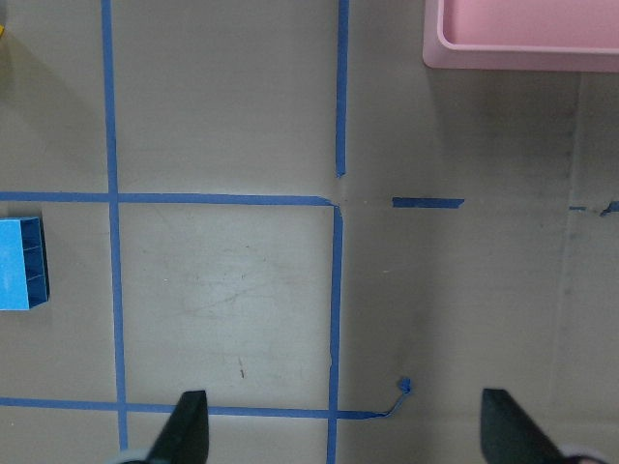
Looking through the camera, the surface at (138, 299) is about 50 cm away.
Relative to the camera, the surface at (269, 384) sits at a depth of 50 cm.
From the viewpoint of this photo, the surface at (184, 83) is 46 cm away.
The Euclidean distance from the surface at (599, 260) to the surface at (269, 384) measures 38 cm.
